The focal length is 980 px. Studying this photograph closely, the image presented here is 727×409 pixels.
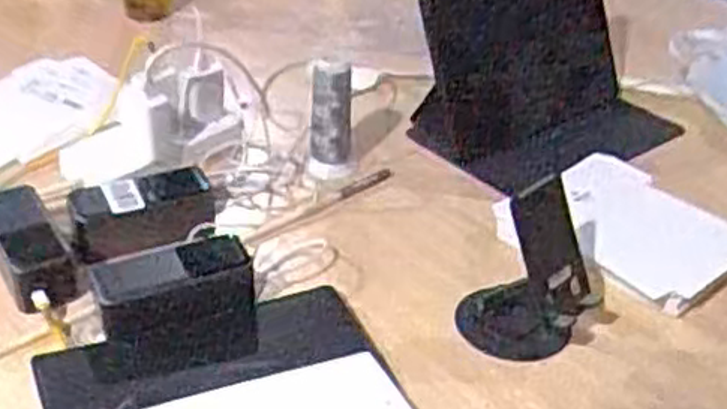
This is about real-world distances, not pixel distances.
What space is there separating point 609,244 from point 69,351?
480mm

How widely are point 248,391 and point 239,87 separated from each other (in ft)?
1.545

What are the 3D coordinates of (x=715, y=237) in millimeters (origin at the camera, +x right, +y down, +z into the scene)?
(324, 31, 929)

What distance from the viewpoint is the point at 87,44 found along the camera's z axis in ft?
4.574

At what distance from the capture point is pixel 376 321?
84.4 centimetres

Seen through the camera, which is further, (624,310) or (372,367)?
(624,310)

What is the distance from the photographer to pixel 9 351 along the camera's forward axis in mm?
776

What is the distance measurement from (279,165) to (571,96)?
0.418 meters

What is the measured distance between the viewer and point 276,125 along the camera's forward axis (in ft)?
3.874

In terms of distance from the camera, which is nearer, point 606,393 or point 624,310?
point 606,393

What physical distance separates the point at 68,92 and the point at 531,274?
0.634m

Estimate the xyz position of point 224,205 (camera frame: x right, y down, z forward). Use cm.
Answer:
(-13.7, 0.2, 95.3)

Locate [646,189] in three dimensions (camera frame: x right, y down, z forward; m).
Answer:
(0.272, -0.014, 0.969)

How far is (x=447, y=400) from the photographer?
76.4 centimetres

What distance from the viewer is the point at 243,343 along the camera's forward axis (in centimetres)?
77.1

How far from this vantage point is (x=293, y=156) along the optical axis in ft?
3.388

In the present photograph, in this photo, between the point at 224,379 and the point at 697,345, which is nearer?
the point at 224,379

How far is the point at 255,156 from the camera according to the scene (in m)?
1.074

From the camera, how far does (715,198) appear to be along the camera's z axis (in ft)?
3.399

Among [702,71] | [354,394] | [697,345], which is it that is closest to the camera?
[354,394]

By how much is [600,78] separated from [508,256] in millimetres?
412

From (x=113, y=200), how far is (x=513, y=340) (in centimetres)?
38.8

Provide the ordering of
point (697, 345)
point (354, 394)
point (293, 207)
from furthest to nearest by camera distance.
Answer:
point (293, 207)
point (697, 345)
point (354, 394)
